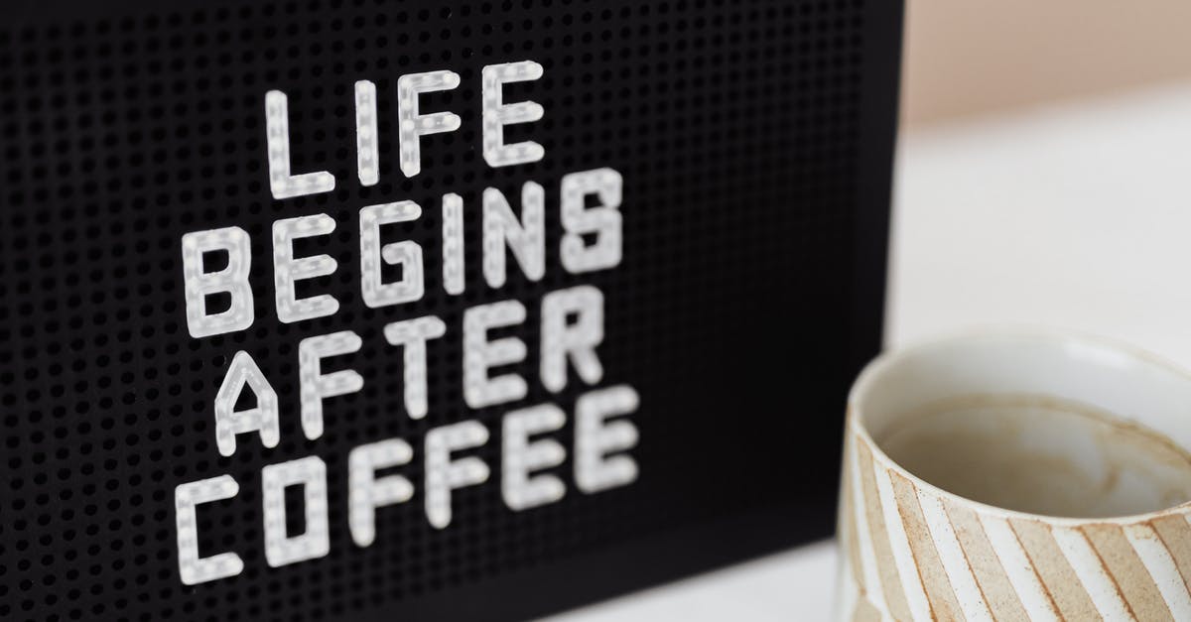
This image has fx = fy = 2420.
Query: What's the grasp width for the white plastic letter at (312, 505) in inches? Tell me briefly.
Result: Around 0.7 inches across.
Query: How long do you think the white plastic letter at (312, 505) is in inches? Tell me briefly.
Result: I'd say 1.1 inches.
Query: How far into the scene is the white plastic letter at (312, 505), counting from the camera in inches? Tell me briefly.
Result: Roughly 26.7 inches from the viewpoint.
